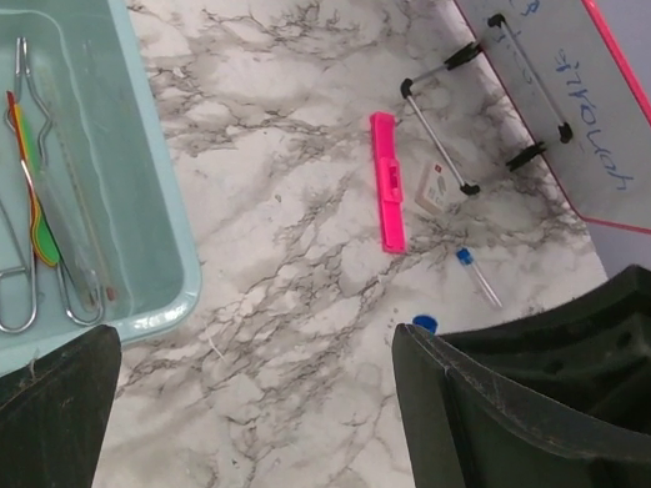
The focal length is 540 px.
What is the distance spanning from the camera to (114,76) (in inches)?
13.38

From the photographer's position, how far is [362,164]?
1.949 feet

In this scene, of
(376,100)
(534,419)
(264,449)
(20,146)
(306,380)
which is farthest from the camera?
(376,100)

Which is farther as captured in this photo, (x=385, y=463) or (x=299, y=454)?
(x=385, y=463)

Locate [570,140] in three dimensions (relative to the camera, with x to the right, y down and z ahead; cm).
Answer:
(26.2, -11.1, 60.5)

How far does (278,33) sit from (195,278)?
1.227 feet

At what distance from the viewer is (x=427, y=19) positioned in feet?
2.378

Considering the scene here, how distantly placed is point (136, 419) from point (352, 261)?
0.256 metres

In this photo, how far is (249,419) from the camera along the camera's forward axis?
1.463 feet

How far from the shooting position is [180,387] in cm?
42.4

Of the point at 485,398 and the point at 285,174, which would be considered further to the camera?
the point at 285,174

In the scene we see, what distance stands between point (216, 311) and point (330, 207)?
0.166 m

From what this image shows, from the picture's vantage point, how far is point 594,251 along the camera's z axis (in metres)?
0.766

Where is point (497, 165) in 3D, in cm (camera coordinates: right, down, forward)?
(21.8, -9.9, 71.2)

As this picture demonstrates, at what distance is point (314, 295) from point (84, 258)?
210mm

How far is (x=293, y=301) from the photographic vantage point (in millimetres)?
501

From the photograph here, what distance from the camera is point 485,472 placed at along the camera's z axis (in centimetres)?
8.6

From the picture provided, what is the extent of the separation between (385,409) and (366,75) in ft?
1.223

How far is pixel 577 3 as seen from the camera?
446mm

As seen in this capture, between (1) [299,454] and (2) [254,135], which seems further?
(2) [254,135]

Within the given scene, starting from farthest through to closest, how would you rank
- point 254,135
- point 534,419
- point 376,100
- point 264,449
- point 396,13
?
point 396,13 → point 376,100 → point 254,135 → point 264,449 → point 534,419

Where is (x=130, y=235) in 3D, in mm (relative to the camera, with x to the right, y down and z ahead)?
(-134, -6, 364)

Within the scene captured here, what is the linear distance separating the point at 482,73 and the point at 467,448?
73.1 cm
